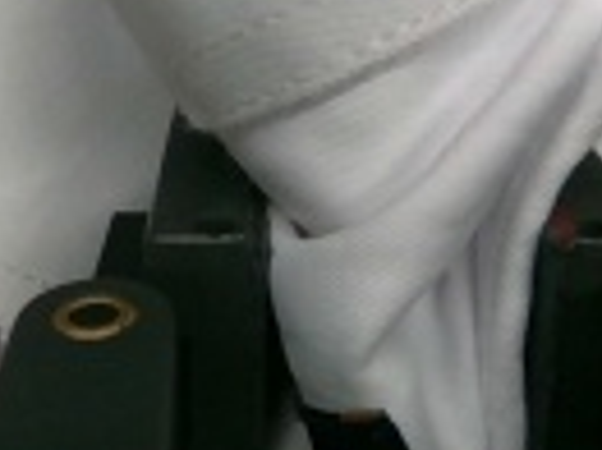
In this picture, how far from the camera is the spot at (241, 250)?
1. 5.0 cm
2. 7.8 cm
2
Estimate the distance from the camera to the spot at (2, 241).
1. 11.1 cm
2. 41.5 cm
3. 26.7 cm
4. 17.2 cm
1
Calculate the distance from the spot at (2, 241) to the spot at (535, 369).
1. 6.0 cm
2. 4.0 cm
1
